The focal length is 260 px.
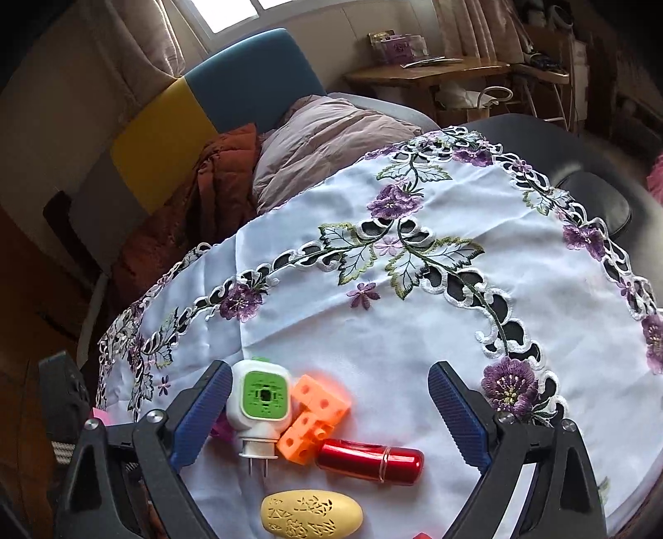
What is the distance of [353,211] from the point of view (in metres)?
0.291

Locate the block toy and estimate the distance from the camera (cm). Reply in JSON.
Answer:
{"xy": [313, 418], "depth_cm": 16.1}

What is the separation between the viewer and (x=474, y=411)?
7.2 cm

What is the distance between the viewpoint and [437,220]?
240 mm

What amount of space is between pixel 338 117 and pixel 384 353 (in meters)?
0.464

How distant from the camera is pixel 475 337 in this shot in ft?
0.550

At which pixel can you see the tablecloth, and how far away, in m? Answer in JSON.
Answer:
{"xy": [414, 332], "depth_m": 0.191}

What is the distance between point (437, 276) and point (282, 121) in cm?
71.9

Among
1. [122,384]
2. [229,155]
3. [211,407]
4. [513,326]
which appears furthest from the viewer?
[229,155]

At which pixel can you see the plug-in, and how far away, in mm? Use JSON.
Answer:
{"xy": [259, 404], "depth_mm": 158}

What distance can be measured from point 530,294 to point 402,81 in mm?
720

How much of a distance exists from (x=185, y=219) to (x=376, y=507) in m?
0.646

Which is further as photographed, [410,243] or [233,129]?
[233,129]

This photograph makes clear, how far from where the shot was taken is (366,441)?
15.7 centimetres

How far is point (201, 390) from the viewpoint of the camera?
3.35 inches

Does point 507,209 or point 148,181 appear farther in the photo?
point 148,181

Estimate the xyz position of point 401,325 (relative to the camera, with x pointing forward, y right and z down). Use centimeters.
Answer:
(19.8, 5.8, 2.8)

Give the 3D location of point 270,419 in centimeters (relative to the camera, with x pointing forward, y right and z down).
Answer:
(15.9, -4.1, 9.0)

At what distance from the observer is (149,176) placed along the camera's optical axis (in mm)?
639

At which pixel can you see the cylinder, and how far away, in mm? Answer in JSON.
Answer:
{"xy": [371, 460], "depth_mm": 130}

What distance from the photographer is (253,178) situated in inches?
20.36
